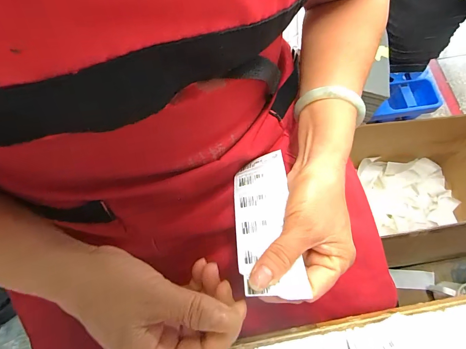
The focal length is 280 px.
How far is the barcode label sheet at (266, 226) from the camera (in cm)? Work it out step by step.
Endpoints: (257, 157), (288, 301)
Physical span: about 13.0 cm
Span in the image = sqrt((288 - 257)^2 + (301 - 157)^2) = 147 px
Depth = focal length * physical span / span in the image = 280 * 13.0 / 147 = 24.8 cm
